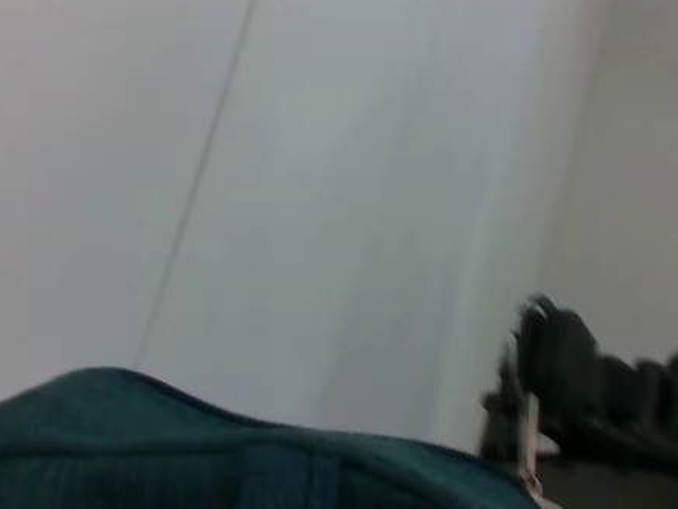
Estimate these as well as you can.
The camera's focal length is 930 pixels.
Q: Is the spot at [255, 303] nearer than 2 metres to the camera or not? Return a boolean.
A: true
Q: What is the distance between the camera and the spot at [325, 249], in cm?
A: 84.8 centimetres
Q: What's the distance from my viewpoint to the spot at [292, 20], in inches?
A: 28.6 inches
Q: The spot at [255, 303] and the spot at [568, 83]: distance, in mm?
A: 856 millimetres
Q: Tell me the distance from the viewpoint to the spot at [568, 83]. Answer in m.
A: 1.445 metres
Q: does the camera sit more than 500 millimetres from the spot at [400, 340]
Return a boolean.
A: true
